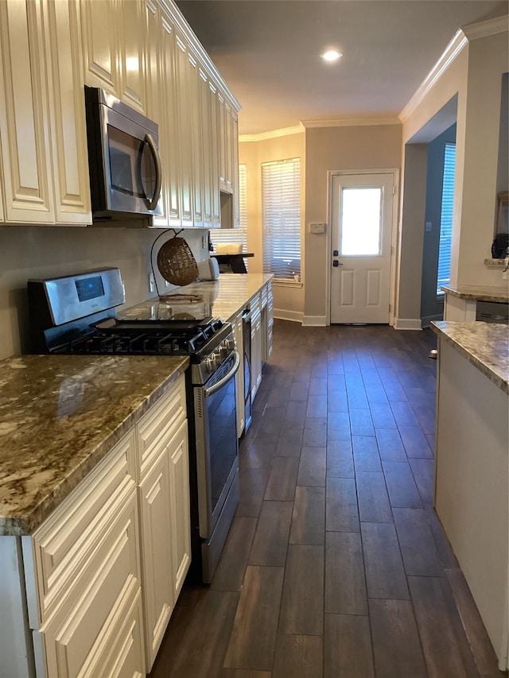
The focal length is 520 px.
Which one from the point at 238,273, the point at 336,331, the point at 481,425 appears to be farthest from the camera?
the point at 336,331

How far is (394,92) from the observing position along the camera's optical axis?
545 centimetres

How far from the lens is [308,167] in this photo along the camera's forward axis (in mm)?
7047

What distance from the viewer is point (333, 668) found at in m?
1.60

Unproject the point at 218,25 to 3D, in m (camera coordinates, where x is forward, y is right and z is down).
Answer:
(3.59, -0.25, -2.14)

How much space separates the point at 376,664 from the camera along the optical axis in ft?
5.28

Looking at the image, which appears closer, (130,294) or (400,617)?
(400,617)

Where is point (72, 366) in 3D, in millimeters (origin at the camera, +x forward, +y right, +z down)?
(1685, -583, 89)

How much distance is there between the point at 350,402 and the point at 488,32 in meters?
2.83

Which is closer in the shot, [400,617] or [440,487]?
[400,617]

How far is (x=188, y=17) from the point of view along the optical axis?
3428 millimetres

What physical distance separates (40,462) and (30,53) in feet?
3.51

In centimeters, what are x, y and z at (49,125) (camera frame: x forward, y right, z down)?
(149, -58, -61)

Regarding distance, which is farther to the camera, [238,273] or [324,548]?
[238,273]

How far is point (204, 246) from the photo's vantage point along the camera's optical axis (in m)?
4.83

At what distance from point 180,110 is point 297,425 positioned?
2.13 m

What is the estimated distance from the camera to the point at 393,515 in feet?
8.07

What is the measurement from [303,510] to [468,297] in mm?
2017

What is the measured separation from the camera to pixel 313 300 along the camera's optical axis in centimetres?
735

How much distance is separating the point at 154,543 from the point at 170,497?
184mm

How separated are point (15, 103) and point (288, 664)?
5.80 feet

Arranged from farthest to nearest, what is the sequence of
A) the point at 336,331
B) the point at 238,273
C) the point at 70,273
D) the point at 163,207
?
the point at 336,331
the point at 238,273
the point at 163,207
the point at 70,273

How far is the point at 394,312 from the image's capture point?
718 cm
